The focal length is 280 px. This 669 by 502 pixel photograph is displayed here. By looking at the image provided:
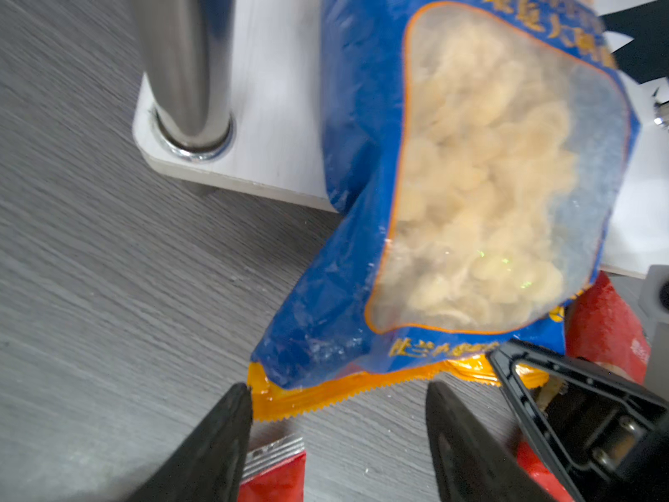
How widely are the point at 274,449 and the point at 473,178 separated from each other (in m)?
0.16

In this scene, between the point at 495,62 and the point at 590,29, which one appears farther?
the point at 590,29

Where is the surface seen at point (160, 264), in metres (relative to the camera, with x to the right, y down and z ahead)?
(-0.098, 0.007, 0.157)

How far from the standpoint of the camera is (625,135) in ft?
0.42

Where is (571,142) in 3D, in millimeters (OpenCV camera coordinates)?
(101, -43, 118)

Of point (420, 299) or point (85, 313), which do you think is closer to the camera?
point (420, 299)

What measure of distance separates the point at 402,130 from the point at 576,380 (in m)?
0.16

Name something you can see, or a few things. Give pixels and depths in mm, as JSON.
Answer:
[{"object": "shiny shelf post", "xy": [185, 78], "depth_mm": 75}]

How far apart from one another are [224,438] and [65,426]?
11.7 centimetres

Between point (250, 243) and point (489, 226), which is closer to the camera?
point (489, 226)

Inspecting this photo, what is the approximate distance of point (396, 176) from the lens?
9.2 centimetres

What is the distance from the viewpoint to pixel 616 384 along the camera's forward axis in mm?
145

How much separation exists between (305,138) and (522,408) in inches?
7.07

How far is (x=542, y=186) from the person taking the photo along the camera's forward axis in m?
0.11

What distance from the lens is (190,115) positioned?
0.09m

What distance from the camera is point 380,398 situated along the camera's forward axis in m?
0.20

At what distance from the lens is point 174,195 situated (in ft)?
0.54

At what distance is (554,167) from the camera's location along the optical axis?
0.379ft
